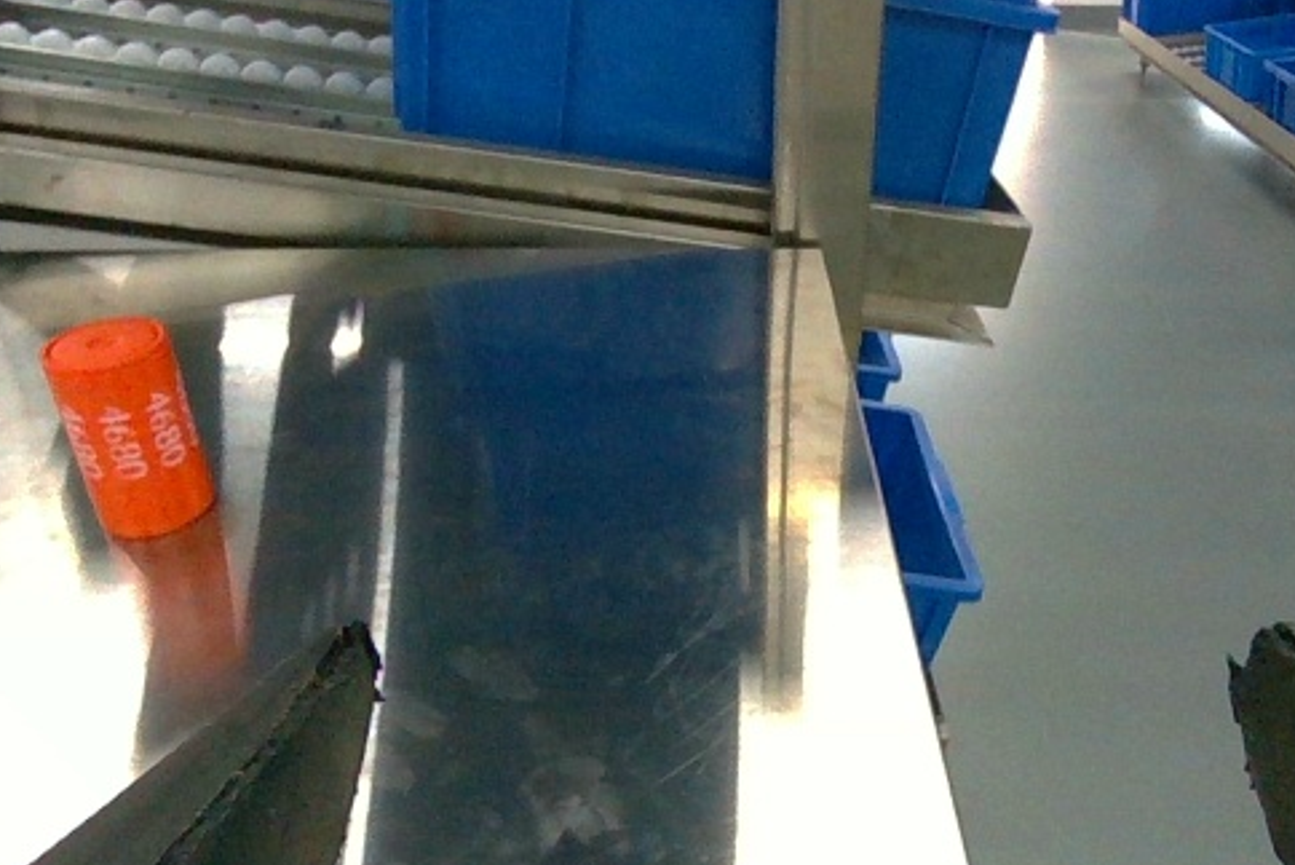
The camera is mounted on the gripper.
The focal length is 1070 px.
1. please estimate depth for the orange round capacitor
approximately 0.42m
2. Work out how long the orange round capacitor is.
approximately 0.09m
